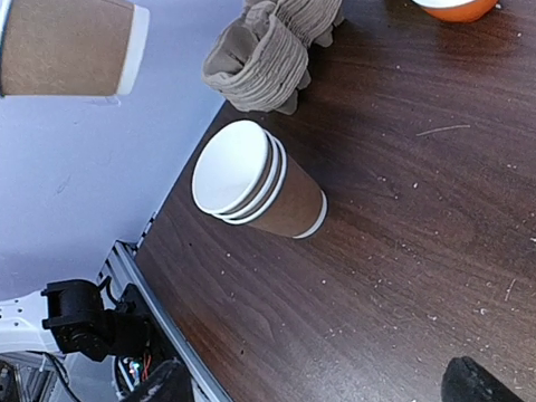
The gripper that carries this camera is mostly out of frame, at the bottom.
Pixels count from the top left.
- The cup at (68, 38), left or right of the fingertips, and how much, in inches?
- left by 5 inches
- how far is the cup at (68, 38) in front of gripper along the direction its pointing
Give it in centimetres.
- 13 centimetres
